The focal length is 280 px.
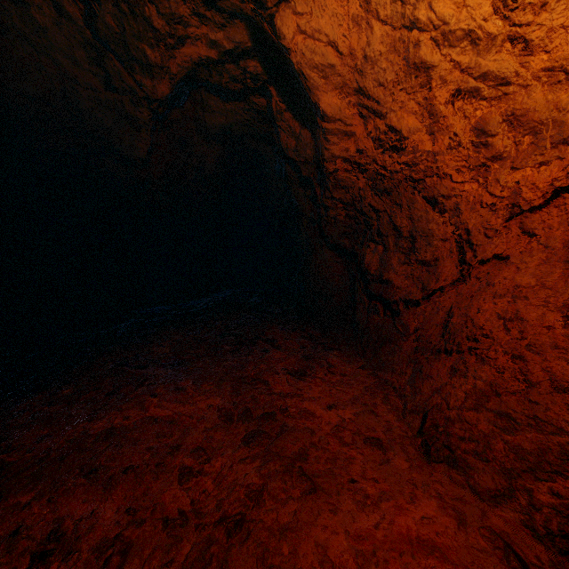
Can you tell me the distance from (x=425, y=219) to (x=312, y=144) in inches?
83.6

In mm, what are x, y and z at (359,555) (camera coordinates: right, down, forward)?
(322, 1162, 1221)

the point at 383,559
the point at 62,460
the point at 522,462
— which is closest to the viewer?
the point at 383,559

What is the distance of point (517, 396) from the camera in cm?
160

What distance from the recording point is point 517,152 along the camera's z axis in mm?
2199

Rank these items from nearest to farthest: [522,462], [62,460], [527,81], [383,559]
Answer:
[383,559] → [522,462] → [62,460] → [527,81]

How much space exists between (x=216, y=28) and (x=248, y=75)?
2.15ft

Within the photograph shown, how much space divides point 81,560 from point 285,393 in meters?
1.55

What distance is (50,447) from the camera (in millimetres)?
1922

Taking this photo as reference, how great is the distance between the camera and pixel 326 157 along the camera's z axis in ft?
12.4

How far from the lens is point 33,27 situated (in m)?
3.40

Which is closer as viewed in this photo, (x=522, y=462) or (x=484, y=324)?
(x=522, y=462)

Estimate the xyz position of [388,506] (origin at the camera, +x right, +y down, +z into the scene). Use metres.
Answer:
(0.53, 1.13, 1.45)

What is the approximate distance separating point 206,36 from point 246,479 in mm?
4651

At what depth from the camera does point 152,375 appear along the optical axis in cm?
277

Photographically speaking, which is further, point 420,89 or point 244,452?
point 420,89

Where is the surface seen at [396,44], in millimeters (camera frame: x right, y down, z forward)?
(1074, -2306, 2738)

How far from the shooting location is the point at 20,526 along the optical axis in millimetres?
1443

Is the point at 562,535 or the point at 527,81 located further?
the point at 527,81

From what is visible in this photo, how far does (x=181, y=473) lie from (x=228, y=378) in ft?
3.34

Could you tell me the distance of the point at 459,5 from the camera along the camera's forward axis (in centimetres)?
222

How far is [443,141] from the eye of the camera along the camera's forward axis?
106 inches

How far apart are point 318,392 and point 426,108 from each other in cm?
284
